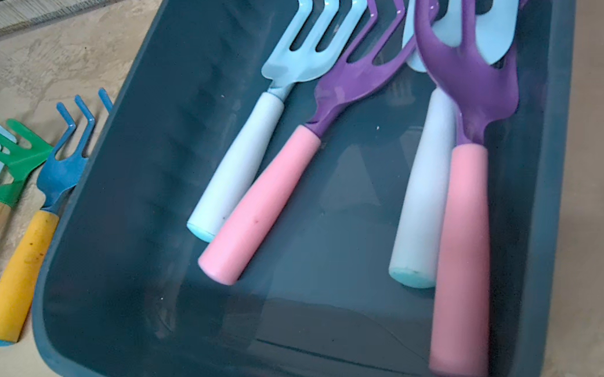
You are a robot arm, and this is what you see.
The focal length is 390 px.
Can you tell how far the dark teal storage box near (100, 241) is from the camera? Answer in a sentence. The dark teal storage box near (100, 241) sits about 24.8 cm away.
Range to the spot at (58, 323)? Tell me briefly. Close to 21.7 cm.
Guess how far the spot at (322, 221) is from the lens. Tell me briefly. 24.3 cm, roughly.
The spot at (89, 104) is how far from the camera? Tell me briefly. Looks like 45.0 cm.
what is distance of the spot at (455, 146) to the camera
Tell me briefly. Close to 19.9 cm.
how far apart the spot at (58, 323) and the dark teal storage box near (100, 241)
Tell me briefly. About 4.8 cm.
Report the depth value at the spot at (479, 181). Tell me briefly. 18.0 cm.
